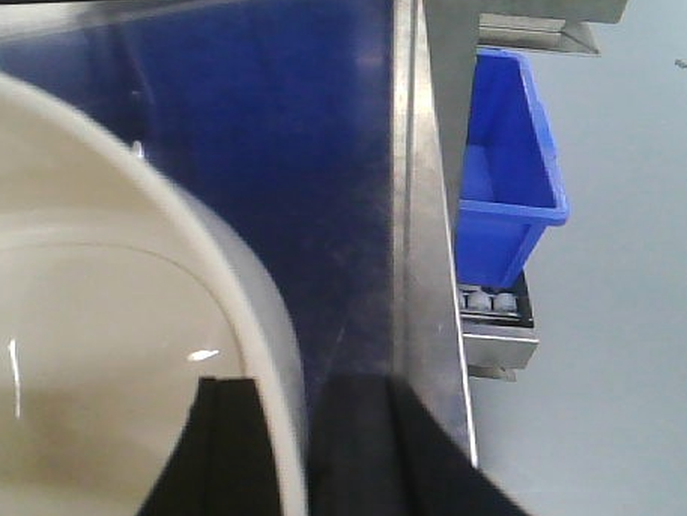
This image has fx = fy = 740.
- What distance is point (69, 474) from the camera at? A rough figure will do.
- Point (69, 474) sits about 7 inches away.
- What's the camera depth reading for point (376, 60)? A rough figure will do.
- 19 inches, roughly.
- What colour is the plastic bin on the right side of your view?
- Bright blue.
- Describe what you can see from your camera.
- A large, round, cream-coloured piece of dishware fills the left side of the view, with the dark gripper fingers at its lower edge. Behind it is a dark blue surface with a metal edge. To the right, a plastic bin sits lower down, next to a plain grey floor.
- Point (33, 500) and point (450, 479): which one is nearer to the camera?
- Should be point (450, 479).
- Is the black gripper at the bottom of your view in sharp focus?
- No, it's blurry.
- I'd like the distance from the camera to the point near (0, 342). A rough figure will do.
- I'd say 7 inches.
